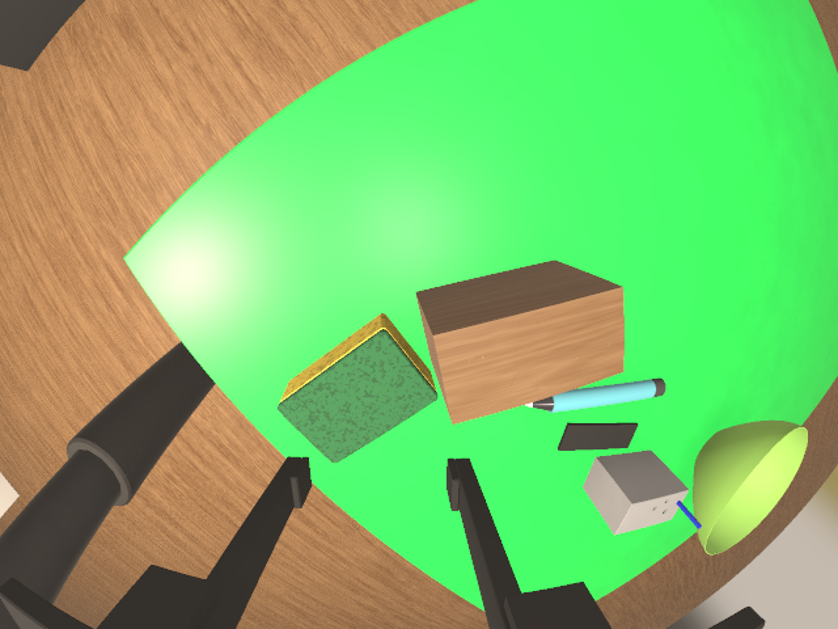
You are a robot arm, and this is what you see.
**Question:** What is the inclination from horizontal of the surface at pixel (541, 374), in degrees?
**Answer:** 0

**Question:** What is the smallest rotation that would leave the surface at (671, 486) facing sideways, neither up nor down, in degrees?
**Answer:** 1

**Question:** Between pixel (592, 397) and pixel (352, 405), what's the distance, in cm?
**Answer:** 19.3

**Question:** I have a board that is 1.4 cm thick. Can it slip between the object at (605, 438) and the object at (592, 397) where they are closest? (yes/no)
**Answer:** Yes.

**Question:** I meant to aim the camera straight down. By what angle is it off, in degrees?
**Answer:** 18

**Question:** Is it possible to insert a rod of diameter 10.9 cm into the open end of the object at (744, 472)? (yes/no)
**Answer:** Yes.

